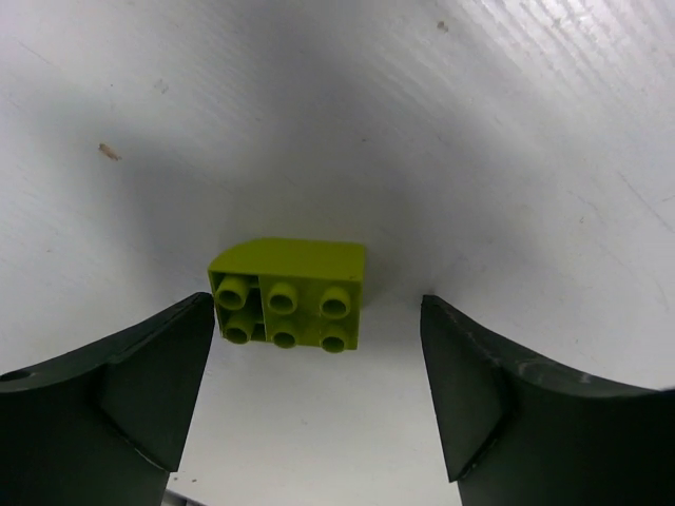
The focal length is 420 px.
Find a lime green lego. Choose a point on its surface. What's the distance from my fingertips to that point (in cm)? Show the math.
Where the fingertips would meet: at (314, 303), depth ≈ 14.9 cm
Lime green lego: at (285, 292), depth ≈ 12.3 cm
Forward = object depth - fingertip depth = 12.3 - 14.9 = -2.6 cm
Right of the fingertips ≈ -0.8 cm
Down from the fingertips ≈ -0.6 cm
Straight-line distance = √(forward² + right² + down²) = √((-2.6)² + (-0.8)² + (-0.6)²) = 2.8 cm
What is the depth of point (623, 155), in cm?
11.1
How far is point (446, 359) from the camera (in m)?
0.111
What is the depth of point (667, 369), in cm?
15.7
